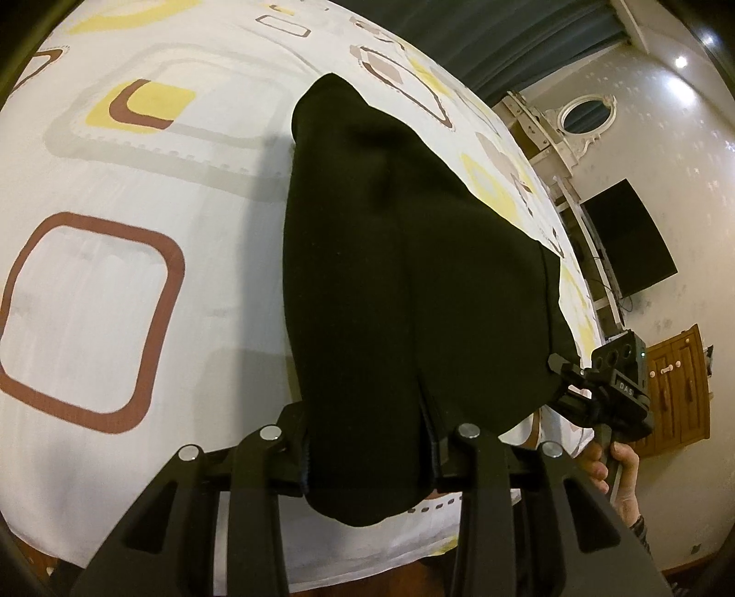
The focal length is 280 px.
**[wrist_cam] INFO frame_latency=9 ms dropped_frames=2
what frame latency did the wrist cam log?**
The logged frame latency is 9 ms.

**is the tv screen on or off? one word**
Off

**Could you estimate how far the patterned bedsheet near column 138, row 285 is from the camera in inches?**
3.7 inches

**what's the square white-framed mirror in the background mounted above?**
The white-framed mirror is round, not square.

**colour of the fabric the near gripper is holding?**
Black

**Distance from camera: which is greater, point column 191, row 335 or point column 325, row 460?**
point column 191, row 335

